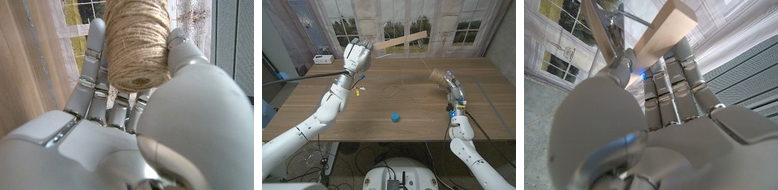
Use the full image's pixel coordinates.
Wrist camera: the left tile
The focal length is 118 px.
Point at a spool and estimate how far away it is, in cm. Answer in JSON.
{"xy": [136, 45], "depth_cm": 9.2}
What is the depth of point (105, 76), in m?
0.12
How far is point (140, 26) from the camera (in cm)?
9.2
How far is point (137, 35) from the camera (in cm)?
9.1
